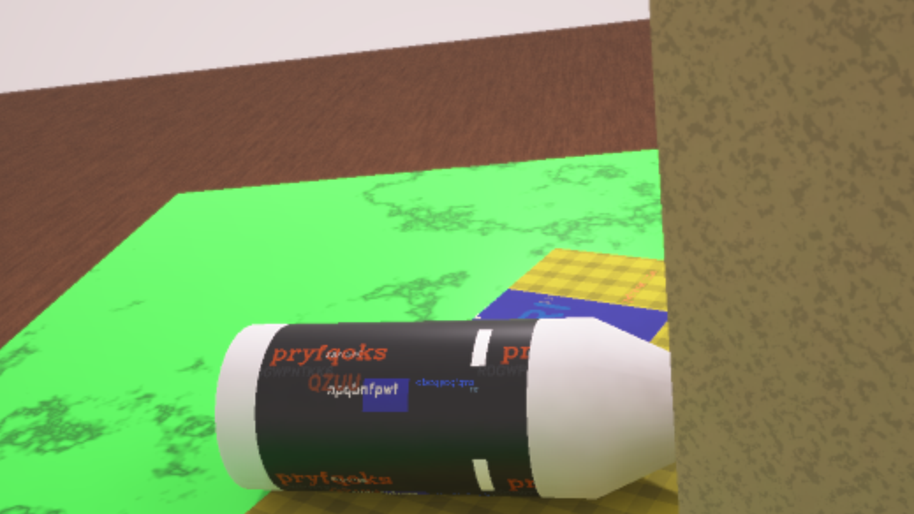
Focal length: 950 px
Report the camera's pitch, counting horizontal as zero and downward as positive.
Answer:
23°
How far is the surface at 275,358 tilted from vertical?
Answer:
66°
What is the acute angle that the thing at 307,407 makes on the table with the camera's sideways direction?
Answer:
13°
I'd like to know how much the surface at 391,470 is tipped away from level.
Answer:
78°
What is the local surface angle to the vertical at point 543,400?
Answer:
36°
